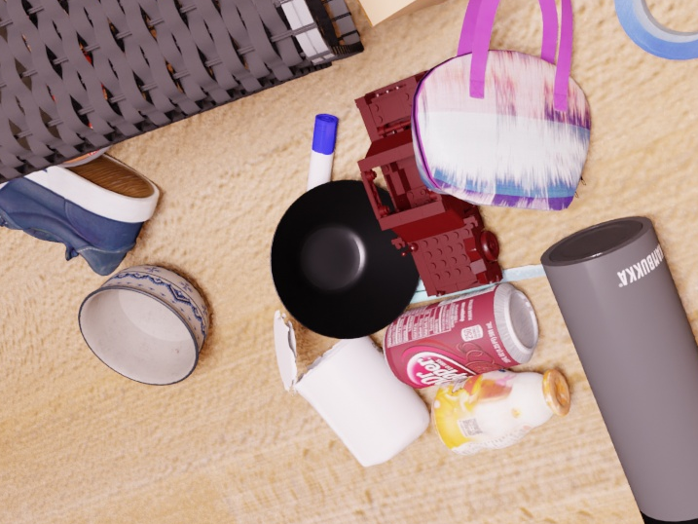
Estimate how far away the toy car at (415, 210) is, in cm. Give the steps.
Edges: (380, 87), (467, 289)
True span: about 16.6 cm
Span in pixels = sqrt((467 - 380)^2 + (289 - 87)^2) = 220 px
Focal length: about 890 px
Depth = focal length * true span / span in pixels = 890 * 16.6 / 220 = 67.2 cm
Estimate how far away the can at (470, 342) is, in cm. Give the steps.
Edges: (386, 359), (536, 315)
True span: about 12.3 cm
Span in pixels = sqrt((536 - 386)^2 + (359 - 315)^2) = 156 px
Depth = focal length * true span / span in pixels = 890 * 12.3 / 156 = 70.2 cm
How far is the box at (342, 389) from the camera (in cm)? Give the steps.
Edges: (276, 312), (409, 445)
True span: about 15.8 cm
Span in pixels = sqrt((409 - 276)^2 + (445 - 312)^2) = 188 px
Depth = focal length * true span / span in pixels = 890 * 15.8 / 188 = 74.8 cm
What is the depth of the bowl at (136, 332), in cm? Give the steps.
Edges: (78, 323), (209, 323)
True span: about 12.1 cm
Span in pixels = 209 - 78 = 131 px
Depth = focal length * true span / span in pixels = 890 * 12.1 / 131 = 82.2 cm
